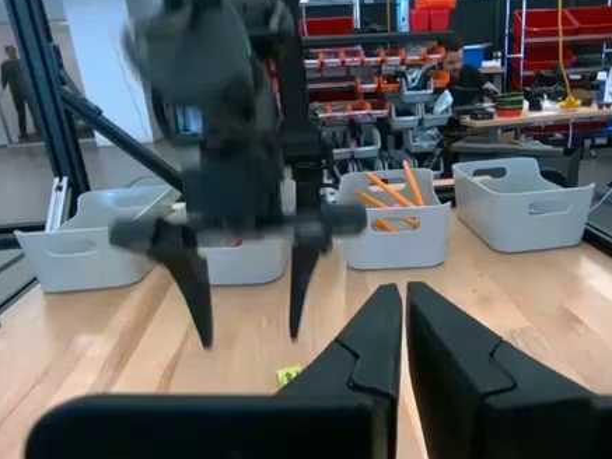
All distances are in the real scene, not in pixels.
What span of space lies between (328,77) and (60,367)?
2133 millimetres

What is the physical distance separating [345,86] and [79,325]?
2.057 m

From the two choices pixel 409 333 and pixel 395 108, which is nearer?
pixel 409 333

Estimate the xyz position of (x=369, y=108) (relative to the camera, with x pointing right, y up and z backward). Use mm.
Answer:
(333, 631, -2332)

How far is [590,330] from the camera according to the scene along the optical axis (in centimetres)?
38.4

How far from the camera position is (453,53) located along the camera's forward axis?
7.246 feet

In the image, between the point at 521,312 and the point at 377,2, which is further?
the point at 377,2

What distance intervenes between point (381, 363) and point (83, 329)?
1.631 feet

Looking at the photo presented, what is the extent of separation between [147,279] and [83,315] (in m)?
0.092

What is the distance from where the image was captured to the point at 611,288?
1.456ft

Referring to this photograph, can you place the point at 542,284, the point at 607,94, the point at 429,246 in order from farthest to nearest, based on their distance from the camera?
the point at 607,94 > the point at 429,246 > the point at 542,284

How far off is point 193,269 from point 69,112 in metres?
0.498

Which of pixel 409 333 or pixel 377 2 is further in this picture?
pixel 377 2

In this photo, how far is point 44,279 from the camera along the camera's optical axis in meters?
0.578

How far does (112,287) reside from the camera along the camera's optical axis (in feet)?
1.902

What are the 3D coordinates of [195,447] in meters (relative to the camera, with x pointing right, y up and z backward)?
(-0.009, -0.017, -0.037)

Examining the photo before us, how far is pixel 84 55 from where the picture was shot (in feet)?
14.455

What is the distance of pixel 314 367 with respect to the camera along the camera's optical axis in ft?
0.215

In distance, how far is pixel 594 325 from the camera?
389 millimetres

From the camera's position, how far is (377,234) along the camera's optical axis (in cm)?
52.8

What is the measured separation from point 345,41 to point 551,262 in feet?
6.497

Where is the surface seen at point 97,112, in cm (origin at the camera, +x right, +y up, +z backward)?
(-30.8, 17.4, -70.7)

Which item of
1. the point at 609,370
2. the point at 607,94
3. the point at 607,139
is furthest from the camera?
the point at 607,139
